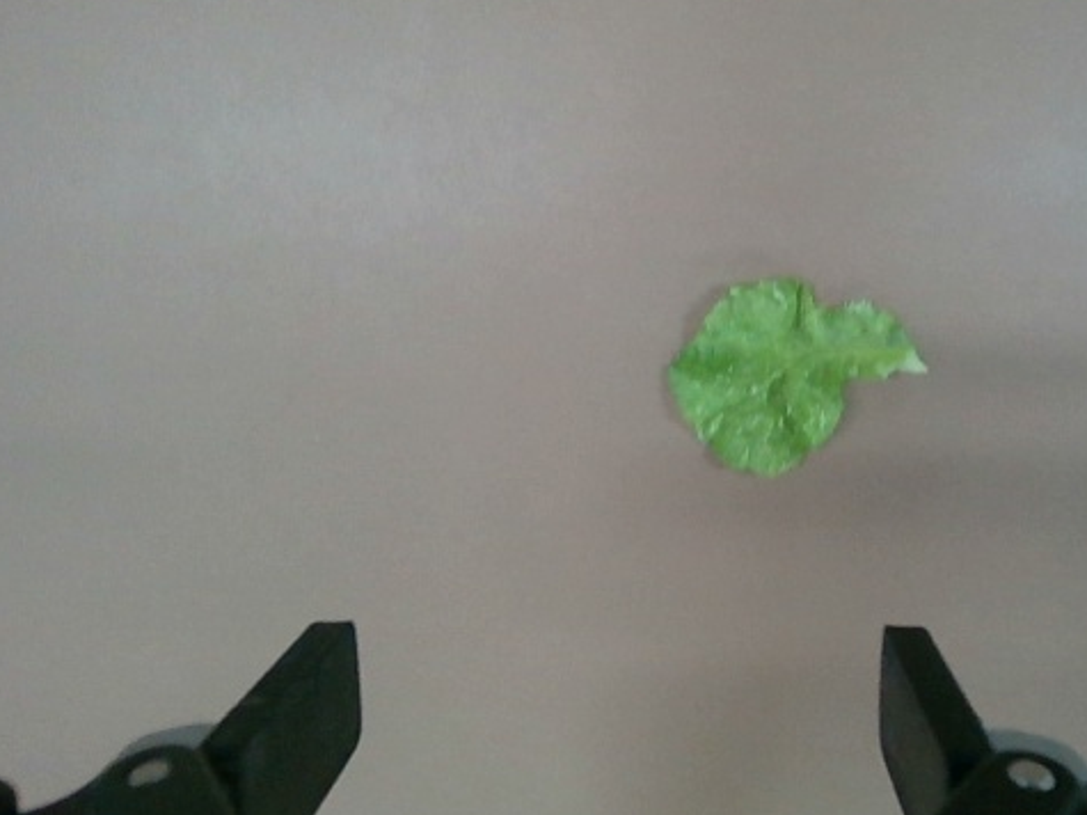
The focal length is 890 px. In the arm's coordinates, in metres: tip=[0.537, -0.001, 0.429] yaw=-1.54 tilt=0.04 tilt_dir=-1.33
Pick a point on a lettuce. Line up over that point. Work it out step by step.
Lettuce: pixel (756, 383)
Where the gripper would land: (634, 383)
Gap right in the picture ≈ 0.080 m
Gap up in the picture ≈ 0.000 m
Picture right, in the arm's axes = (cos(yaw), sin(yaw)) = (cos(-1.54), sin(-1.54)) = (0.031, -1.000)
Picture up, in the arm's axes = (-sin(yaw), cos(yaw)) = (1.000, 0.031)
Move = gap right · picture right + gap up · picture up = 0.080 · (0.031, -1.000) + 0.000 · (1.000, 0.031) = (0.002, -0.080) m
Target = tip + move = (0.537, -0.001) + (0.002, -0.080) = (0.539, -0.081) m
Length of the move = √(0.002² + (-0.080)²) = 0.080 m
Lined up already (within 0.02 m)? 0.080 ≥ 0.02, so no
